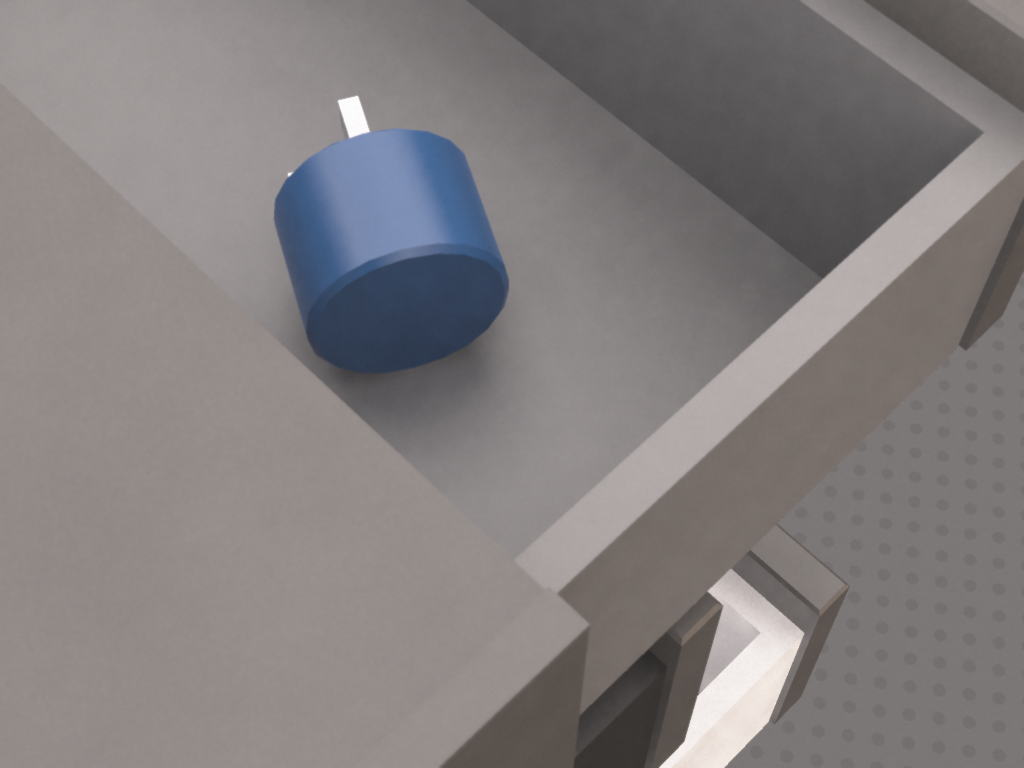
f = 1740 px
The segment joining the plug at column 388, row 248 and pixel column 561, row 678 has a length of 10.9 centimeters.
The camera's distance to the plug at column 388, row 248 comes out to 31.2 centimeters.
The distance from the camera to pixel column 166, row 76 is 38.3 centimeters.
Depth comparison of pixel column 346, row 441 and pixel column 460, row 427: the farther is pixel column 460, row 427.
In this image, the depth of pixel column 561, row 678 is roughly 22.8 centimeters.
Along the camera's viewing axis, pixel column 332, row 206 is 31.9 centimeters out.
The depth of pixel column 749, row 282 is 35.7 centimeters.
